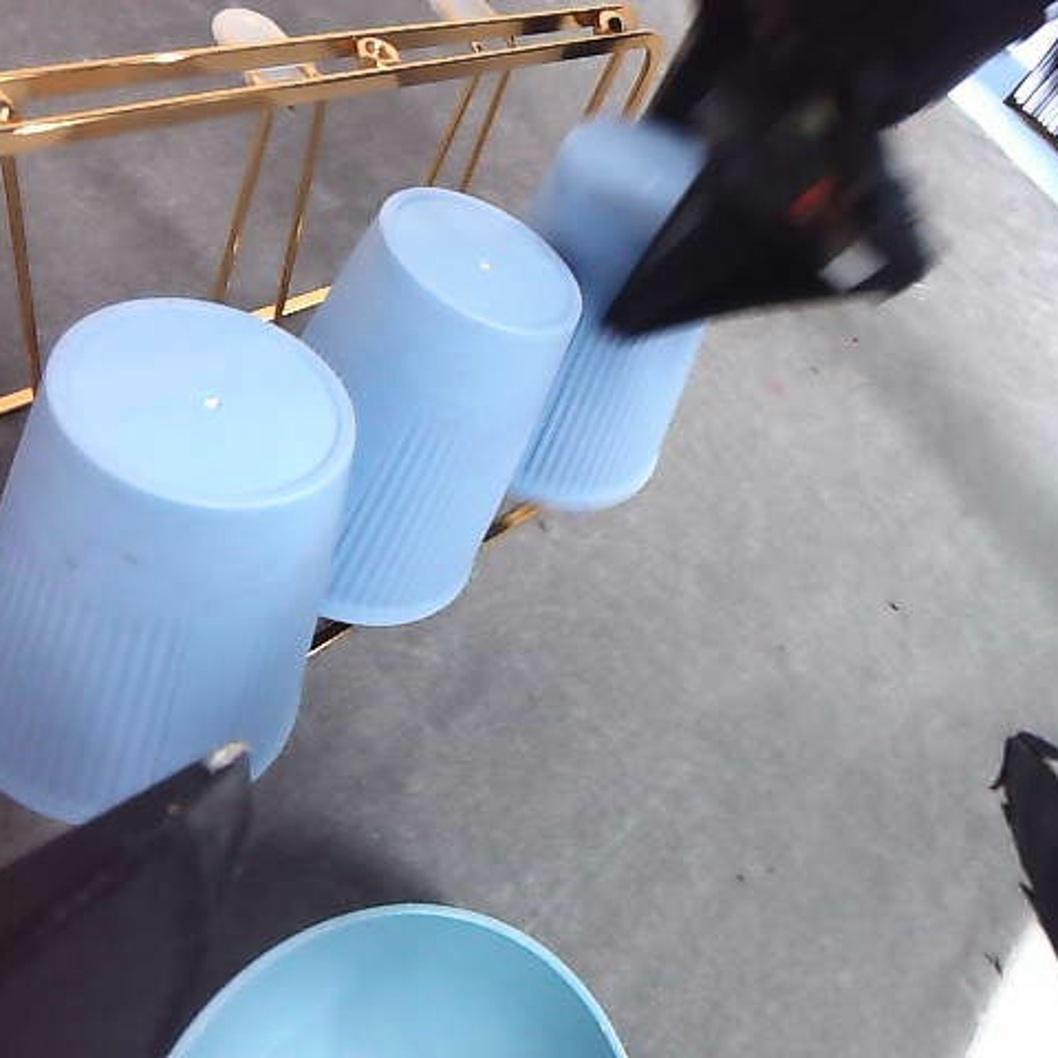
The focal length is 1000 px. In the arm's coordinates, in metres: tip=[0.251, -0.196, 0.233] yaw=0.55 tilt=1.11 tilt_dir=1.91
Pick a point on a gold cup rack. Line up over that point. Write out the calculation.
Gold cup rack: pixel (12, 115)
Spot straight below the gripper: below the picture
Error right in the picture ≈ -0.114 m
Error up in the picture ≈ 0.122 m
Picture right, in the arm's axes = (cos(yaw), sin(yaw)) = (cos(0.55), sin(0.55)) = (0.853, 0.523)
Picture up, in the arm's axes = (-sin(yaw), cos(yaw)) = (-0.523, 0.853)
Move = error right × picture right + error up × picture up = -0.114 × (0.853, 0.523) + 0.122 × (-0.523, 0.853) = (-0.161, 0.044) m
Target = tip + move = (0.251, -0.196) + (-0.161, 0.044) = (0.090, -0.152) m
Length of the move = √((-0.161)² + 0.044²) = 0.167 m
Lined up before the move (within 0.02 m)? 0.167 ≥ 0.02, so no
